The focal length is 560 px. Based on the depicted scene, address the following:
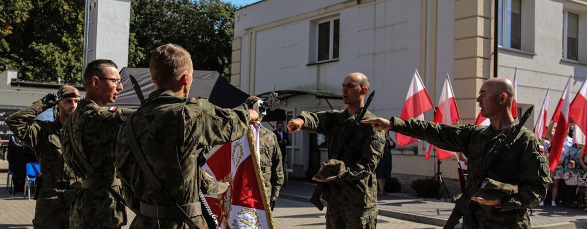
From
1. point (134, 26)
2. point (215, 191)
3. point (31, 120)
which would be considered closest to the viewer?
point (215, 191)

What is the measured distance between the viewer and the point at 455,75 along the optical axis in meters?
14.3

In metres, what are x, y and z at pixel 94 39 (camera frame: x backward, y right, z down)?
(-12.65, -4.52, -1.71)

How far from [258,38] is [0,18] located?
15.4m

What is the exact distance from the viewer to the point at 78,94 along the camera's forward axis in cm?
548

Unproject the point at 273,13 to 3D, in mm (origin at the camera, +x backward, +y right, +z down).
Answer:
(-20312, -744, -3690)

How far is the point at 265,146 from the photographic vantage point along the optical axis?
7.10 metres

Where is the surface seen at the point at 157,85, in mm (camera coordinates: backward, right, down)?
(-3090, -758, -163)

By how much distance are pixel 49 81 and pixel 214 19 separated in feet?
41.2

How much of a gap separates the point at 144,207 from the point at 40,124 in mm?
3120

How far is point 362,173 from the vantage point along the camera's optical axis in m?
4.63

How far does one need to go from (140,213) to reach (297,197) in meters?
11.2

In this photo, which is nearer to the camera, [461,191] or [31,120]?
[31,120]

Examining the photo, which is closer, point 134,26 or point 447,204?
point 447,204

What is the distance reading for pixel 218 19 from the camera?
3888 cm

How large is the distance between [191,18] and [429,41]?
2655 centimetres

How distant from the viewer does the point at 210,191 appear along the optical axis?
11.2 ft

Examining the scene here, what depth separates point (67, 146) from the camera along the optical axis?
162 inches

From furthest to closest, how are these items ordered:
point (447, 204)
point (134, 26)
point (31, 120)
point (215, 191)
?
point (134, 26), point (447, 204), point (31, 120), point (215, 191)

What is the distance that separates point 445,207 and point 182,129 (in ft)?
34.4

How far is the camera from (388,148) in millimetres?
14445

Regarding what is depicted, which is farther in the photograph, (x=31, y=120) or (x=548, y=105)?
(x=548, y=105)

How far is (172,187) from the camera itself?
292 centimetres
